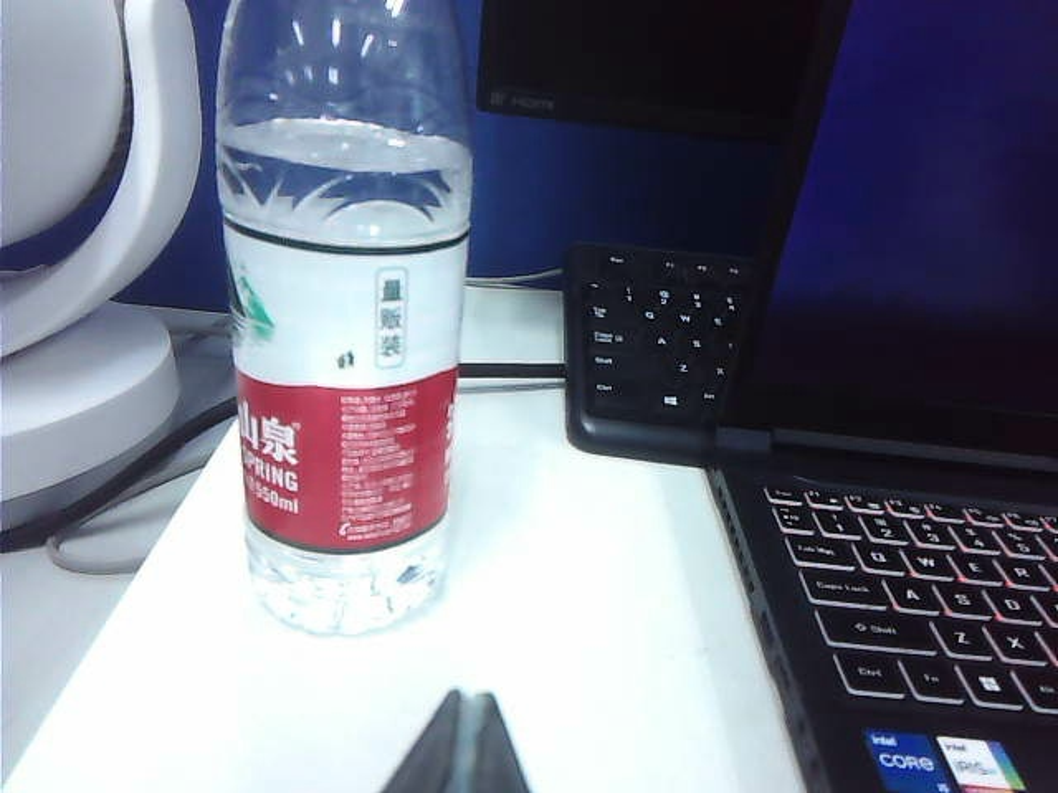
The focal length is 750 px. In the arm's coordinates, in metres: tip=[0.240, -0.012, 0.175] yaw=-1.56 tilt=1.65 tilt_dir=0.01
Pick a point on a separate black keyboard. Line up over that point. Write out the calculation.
Separate black keyboard: at (652, 314)
Going straight down, the gripper lands: below the image
Error right in the image ≈ 0.069 m
Error up in the image ≈ 0.315 m
Image right, in the arm's axes = (cos(yaw), sin(yaw)) = (cos(-1.56), sin(-1.56)) = (0.011, -1.000)
Image up, in the arm's axes = (-sin(yaw), cos(yaw)) = (1.000, 0.011)
Move = error right · image right + error up · image up = 0.069 · (0.011, -1.000) + 0.315 · (1.000, 0.011) = (0.316, -0.066) m
Goal = tip + move = (0.240, -0.012) + (0.316, -0.066) = (0.556, -0.078) m
Length of the move = √(0.316² + (-0.066)²) = 0.323 m
Lined up to begin with (within 0.02 m)? 0.323 ≥ 0.02, so no
